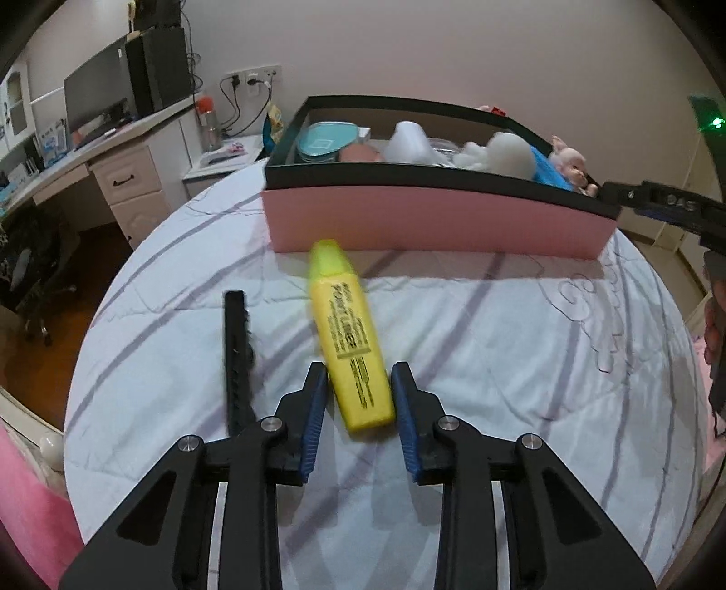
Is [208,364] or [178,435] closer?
[178,435]

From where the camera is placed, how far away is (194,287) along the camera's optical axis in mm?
148

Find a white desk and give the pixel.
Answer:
(127, 182)

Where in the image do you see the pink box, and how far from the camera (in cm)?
[430, 218], 15.9 cm

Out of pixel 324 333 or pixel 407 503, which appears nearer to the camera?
pixel 407 503

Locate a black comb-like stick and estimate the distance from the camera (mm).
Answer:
(236,359), 104 mm

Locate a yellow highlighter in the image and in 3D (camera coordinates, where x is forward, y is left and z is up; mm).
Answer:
[345,327], at (115, 4, -12)

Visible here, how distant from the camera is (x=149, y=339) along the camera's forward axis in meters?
0.123

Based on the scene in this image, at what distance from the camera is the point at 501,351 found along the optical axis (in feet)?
0.422

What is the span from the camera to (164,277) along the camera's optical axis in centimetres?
15.3

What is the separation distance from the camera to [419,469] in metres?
0.061

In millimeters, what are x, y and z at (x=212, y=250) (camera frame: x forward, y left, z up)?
(170, 96, 32)

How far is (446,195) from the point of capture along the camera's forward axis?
0.479 ft

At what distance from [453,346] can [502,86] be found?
1.463 metres

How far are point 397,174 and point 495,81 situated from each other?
1387 mm

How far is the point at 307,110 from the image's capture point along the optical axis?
27.1cm

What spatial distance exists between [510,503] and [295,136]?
26.2 centimetres

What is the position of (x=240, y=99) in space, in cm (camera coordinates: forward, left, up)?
(93.4, 51.1, 88.3)

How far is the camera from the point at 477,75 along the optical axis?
2.915ft

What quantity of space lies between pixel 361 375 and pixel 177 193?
3.544 feet

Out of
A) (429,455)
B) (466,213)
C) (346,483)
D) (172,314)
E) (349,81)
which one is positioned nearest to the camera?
(429,455)
